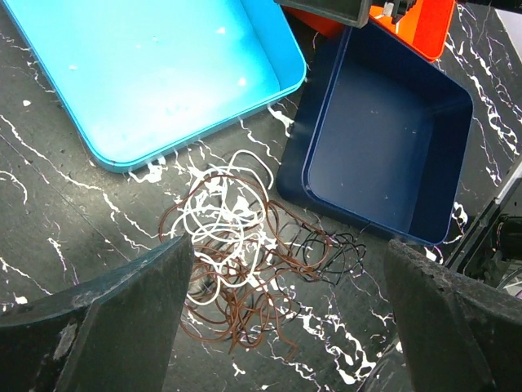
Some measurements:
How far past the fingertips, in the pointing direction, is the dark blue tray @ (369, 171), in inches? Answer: Approximately 7.8 in.
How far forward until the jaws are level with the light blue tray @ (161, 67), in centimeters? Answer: About 19.9 cm along the axis.
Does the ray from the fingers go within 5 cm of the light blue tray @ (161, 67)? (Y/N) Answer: N
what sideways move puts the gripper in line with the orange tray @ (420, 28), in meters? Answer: Roughly 0.158 m to the right for the orange tray @ (420, 28).
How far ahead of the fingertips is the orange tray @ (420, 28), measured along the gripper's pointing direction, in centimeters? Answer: 34.4 cm more.
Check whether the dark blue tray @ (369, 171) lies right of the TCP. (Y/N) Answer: Y
